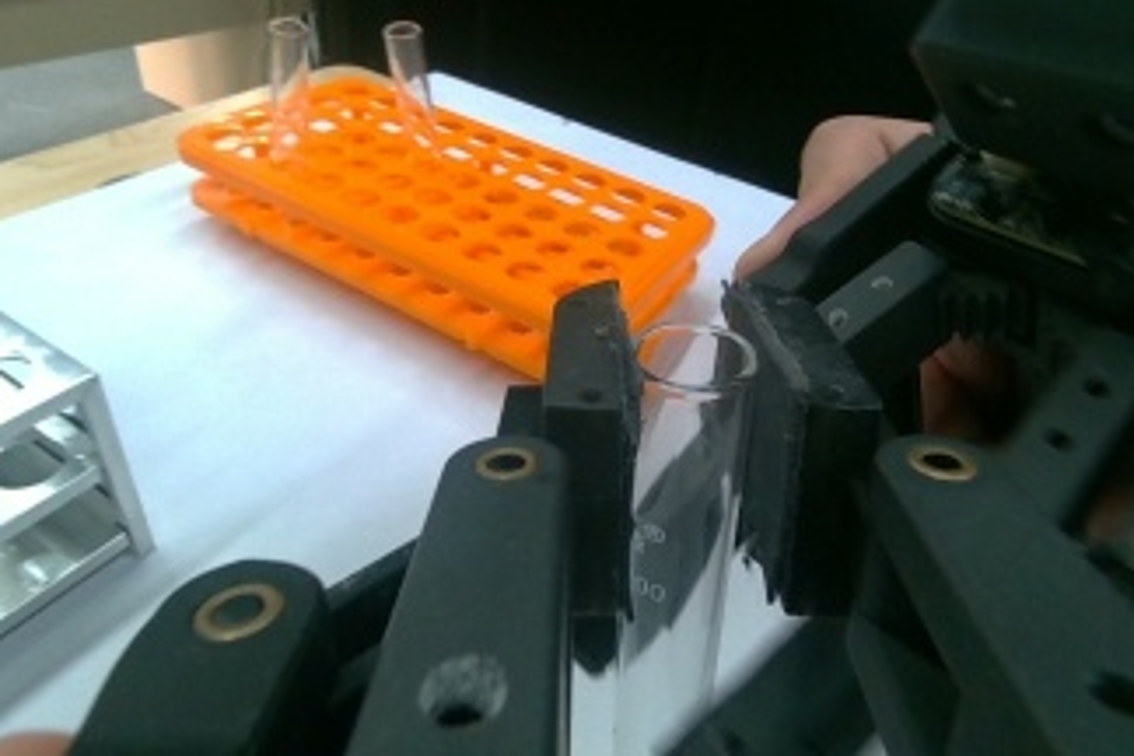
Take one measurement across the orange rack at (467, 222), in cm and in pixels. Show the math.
Physical size ≈ 24.5 cm
Edges: (194, 130), (662, 308)
Apparent size = sqrt((662 - 194)^2 + (308 - 130)^2) = 501 px
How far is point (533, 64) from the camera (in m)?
1.324
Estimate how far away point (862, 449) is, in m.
0.079
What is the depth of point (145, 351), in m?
0.314
